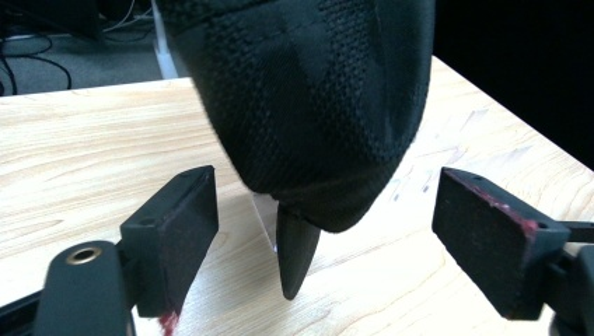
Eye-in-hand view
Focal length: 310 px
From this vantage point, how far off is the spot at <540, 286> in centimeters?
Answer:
approximately 7 cm
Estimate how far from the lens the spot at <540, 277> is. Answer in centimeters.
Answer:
approximately 7 cm
